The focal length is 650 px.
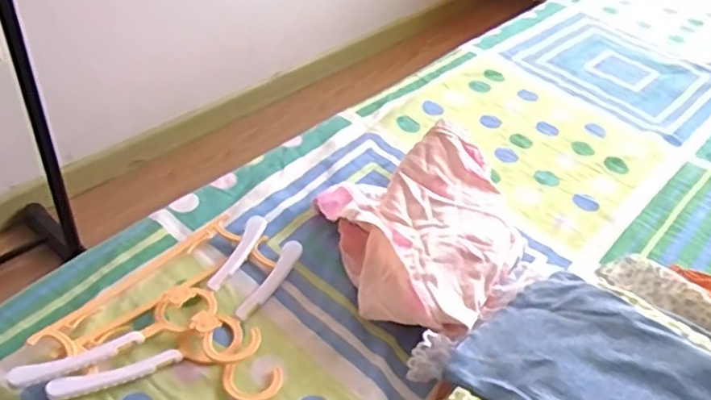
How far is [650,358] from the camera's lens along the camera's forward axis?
52.0 cm

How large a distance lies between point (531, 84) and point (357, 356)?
0.581m

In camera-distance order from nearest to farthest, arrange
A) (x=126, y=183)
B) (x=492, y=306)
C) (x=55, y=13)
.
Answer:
1. (x=492, y=306)
2. (x=55, y=13)
3. (x=126, y=183)

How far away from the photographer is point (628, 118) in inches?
37.10

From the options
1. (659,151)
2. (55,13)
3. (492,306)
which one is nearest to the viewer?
(492,306)

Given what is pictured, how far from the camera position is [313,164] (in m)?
0.799

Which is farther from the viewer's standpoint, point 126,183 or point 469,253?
point 126,183

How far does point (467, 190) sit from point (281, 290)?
22.7 cm

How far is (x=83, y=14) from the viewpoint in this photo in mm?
1174

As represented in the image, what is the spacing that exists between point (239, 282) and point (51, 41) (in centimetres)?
76.2

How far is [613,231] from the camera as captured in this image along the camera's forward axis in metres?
0.754

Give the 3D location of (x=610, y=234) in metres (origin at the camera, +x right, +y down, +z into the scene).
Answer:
(0.296, 0.040, 0.750)

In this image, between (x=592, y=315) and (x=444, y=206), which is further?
(x=444, y=206)

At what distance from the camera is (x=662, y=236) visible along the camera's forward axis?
2.482 ft

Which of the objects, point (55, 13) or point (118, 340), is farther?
point (55, 13)

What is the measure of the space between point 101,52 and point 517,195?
0.908 metres

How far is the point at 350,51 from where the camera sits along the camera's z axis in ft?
6.180

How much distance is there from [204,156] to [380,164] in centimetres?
85.4

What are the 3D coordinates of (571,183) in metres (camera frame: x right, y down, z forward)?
(0.274, -0.021, 0.817)

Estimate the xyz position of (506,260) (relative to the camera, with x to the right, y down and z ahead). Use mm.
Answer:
(152, 61, 648)

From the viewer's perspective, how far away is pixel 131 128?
1507 mm

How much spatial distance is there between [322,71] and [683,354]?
1.395 metres

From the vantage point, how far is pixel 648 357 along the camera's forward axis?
52.1 cm
